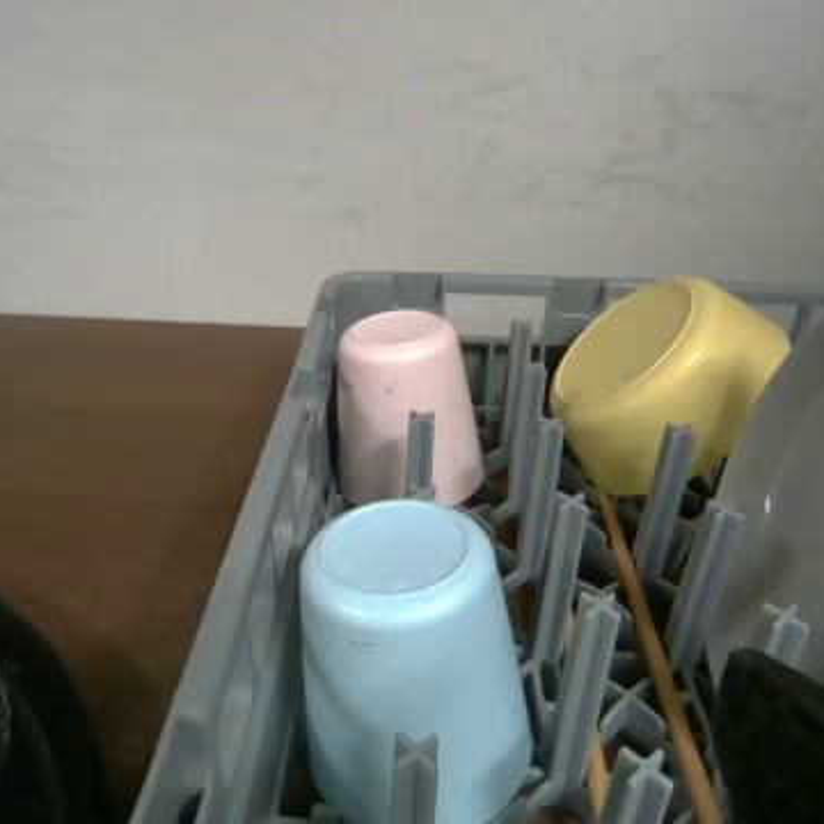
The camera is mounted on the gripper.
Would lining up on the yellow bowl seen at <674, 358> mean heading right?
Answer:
yes
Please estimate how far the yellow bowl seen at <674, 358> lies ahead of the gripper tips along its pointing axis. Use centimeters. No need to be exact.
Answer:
24
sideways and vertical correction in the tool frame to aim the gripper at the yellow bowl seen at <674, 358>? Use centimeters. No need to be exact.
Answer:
right by 14, then down by 5
